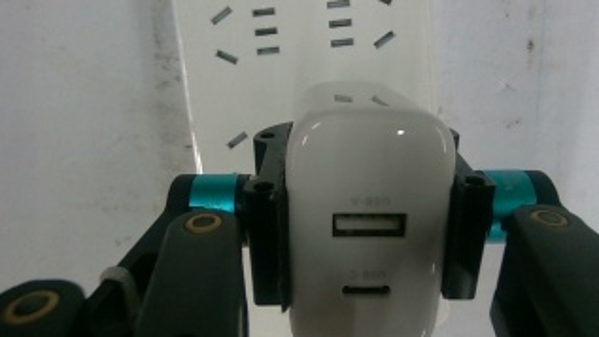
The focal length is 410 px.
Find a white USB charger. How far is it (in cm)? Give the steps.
Location: (365, 237)
Endpoints: (290, 230), (444, 230)
Apparent size = 444 - 290 = 154 px
Physical size ≈ 3.4 cm
Distance from the camera = focal length · physical size / apparent size = 410 · 3.4 / 154 = 9.1 cm
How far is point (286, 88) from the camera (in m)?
0.14
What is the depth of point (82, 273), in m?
0.18
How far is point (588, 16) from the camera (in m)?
0.17
